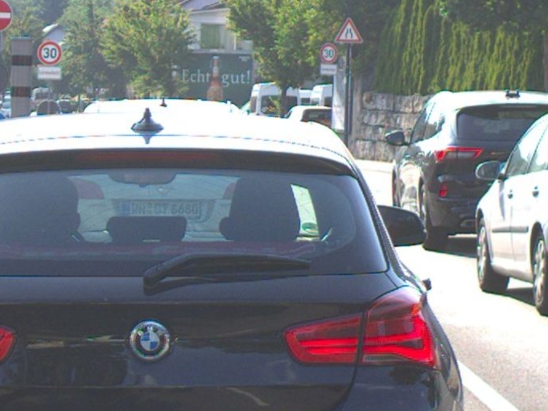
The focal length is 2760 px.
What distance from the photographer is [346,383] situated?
22.9 ft

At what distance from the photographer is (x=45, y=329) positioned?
6.91 m

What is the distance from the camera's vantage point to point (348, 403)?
276 inches

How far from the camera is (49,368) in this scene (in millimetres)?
7037

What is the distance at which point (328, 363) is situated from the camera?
7023 mm

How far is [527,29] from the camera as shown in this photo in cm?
6739
